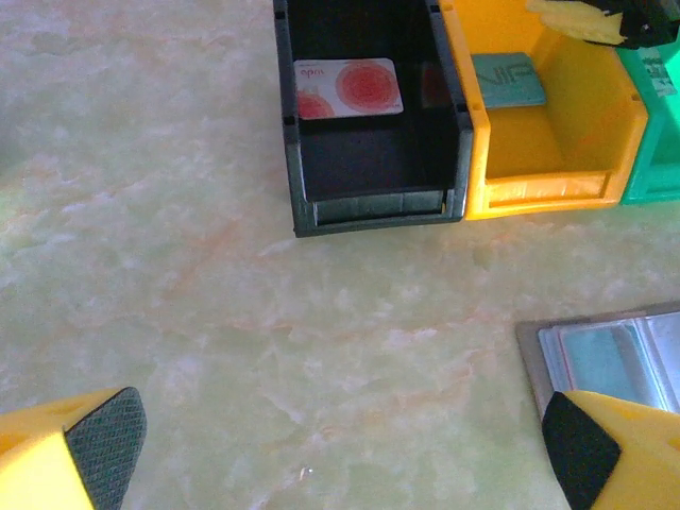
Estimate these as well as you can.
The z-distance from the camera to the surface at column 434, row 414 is 0.28 metres.
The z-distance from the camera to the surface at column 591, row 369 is 0.28 metres.
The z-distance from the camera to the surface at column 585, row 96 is 0.32 metres.
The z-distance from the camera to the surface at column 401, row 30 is 0.33 metres.
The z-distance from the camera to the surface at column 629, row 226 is 0.34 metres.
